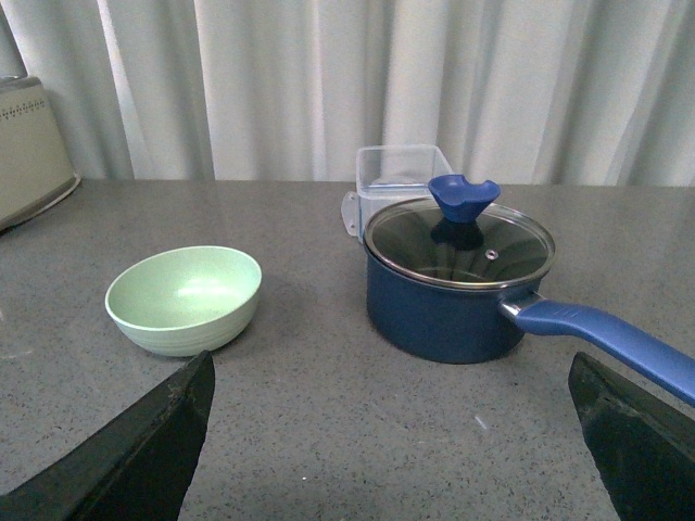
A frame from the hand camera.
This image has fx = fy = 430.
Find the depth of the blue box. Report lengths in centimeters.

not found

